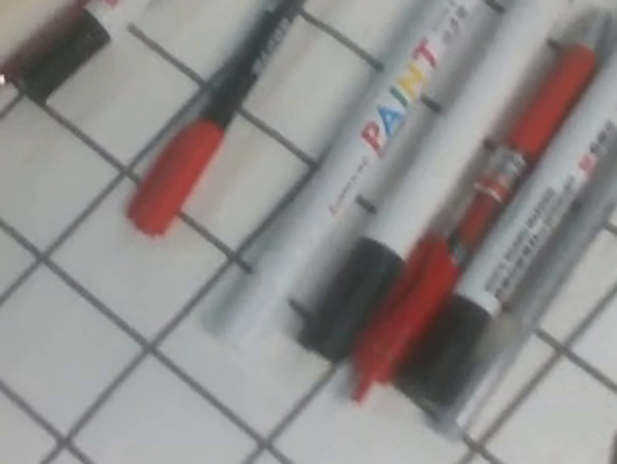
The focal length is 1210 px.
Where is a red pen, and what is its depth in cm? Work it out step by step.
Location: (434, 267)
Opposite edges: (357, 385), (603, 13)
Apparent size = √((603 − 357)² + (385 − 13)²) = 446 px
True size ≈ 14.3 cm
Distance = focal length × true size ÷ apparent size = 1210 × 14.3 ÷ 446 = 38.8 cm
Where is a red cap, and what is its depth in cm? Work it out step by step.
Location: (180, 166)
Opposite edges: (141, 228), (209, 121)
Apparent size = √((209 − 141)² + (228 − 121)²) = 127 px
True size ≈ 4.1 cm
Distance = focal length × true size ÷ apparent size = 1210 × 4.1 ÷ 127 = 39.1 cm
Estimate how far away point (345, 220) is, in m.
0.38
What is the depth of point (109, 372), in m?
0.38
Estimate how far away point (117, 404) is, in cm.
37.9
